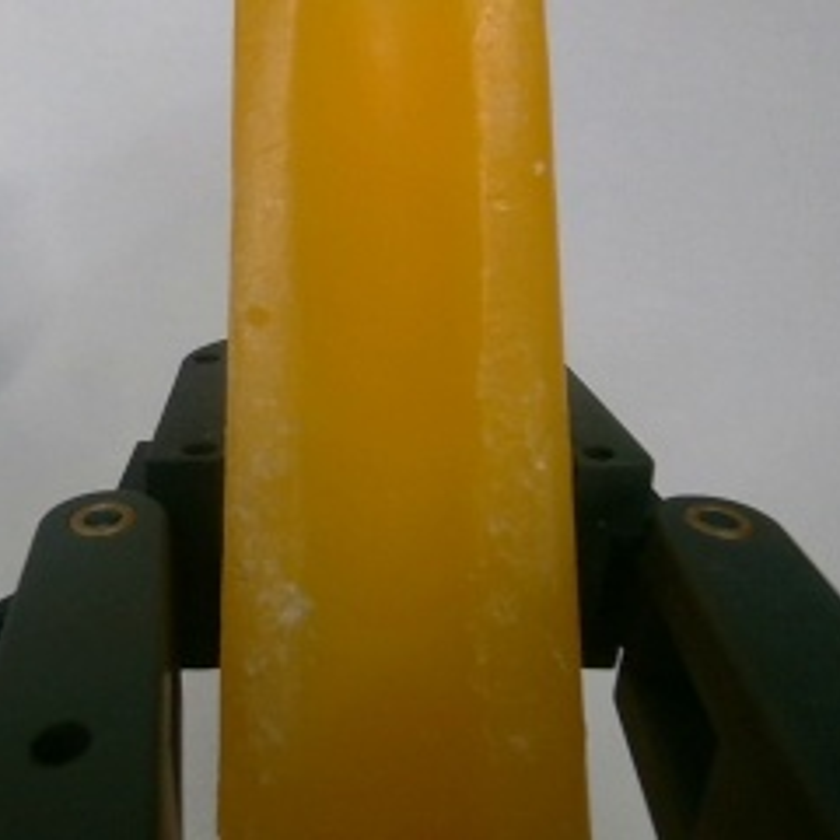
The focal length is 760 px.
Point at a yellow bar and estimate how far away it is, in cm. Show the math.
Location: (397, 645)
Endpoints: (229, 420), (565, 420)
Size in pixels = 565 − 229 = 336 px
Real size ≈ 3.3 cm
Depth = focal length × real size / size in pixels = 760 × 3.3 / 336 = 7.5 cm
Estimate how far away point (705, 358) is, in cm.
23.4
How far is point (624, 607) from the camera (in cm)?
8.4
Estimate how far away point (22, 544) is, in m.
0.217
